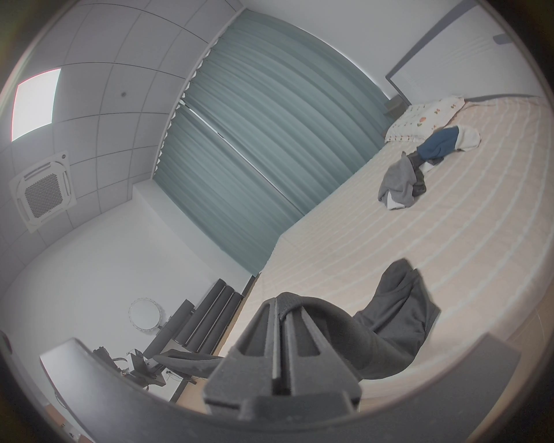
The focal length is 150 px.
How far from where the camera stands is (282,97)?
1375mm

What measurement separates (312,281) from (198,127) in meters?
2.36

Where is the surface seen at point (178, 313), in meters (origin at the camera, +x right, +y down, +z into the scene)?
(-1.333, 1.239, 1.605)

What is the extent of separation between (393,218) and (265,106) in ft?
5.73

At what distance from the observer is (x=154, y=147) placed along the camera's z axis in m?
1.96

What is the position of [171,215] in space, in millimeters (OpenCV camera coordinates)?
(-1924, -120, 2381)

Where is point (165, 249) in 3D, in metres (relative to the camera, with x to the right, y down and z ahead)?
(-1.956, 0.489, 2.234)

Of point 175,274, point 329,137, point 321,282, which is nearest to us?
point 321,282

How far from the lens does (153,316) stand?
1.55 meters

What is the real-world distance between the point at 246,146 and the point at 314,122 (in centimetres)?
86.7

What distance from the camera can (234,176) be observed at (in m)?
1.97

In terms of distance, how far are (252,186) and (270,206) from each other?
1.202 ft

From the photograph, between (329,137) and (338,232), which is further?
(329,137)

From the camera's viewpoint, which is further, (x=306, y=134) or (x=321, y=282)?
(x=306, y=134)

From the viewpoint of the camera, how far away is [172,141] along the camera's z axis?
1973 millimetres

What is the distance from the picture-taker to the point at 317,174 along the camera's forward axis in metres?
1.67

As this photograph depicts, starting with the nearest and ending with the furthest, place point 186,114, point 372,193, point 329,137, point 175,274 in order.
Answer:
point 372,193 < point 329,137 < point 186,114 < point 175,274

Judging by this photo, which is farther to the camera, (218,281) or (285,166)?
(218,281)

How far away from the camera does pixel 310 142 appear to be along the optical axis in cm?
153.0

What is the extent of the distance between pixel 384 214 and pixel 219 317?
242.9cm

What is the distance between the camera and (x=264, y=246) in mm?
2378

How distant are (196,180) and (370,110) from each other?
8.348ft

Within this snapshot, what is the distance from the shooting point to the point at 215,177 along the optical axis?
2.05 metres
